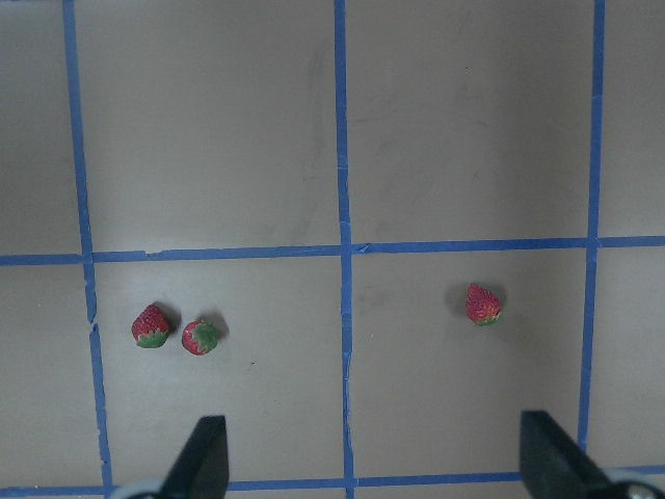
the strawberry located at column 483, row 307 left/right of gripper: Right
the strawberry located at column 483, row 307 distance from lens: 0.439 m
